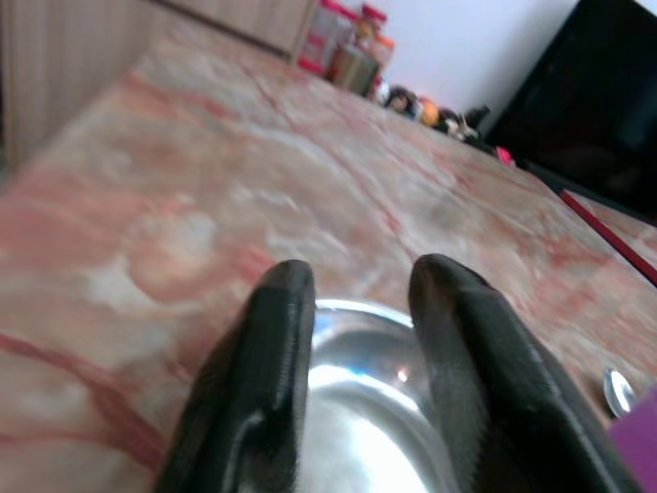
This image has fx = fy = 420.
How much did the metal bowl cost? I can't tell the bowl's price from the photo.
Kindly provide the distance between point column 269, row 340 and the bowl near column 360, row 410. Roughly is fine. Estimated: 159 mm.
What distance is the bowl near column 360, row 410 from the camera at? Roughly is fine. Its depth is about 207 mm.
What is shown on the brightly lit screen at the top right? Nothing; the screen is dark.
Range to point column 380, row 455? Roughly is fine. Maybe 196 mm.
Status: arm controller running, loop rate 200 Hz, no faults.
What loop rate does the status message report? The reported loop rate is 200 Hz.
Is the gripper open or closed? It is open.
